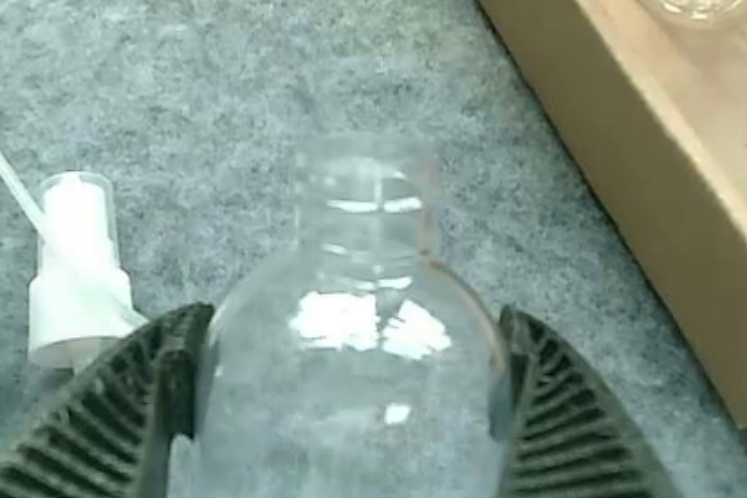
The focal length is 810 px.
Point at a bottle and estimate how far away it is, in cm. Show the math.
Location: (352, 392)
Endpoints: (201, 370), (506, 370)
Apparent size = 506 - 201 = 305 px
Real size ≈ 4.2 cm
Distance from the camera = focal length × real size / apparent size = 810 × 4.2 / 305 = 11.2 cm
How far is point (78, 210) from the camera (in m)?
0.186
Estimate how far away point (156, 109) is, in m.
0.217
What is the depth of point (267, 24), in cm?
23.0
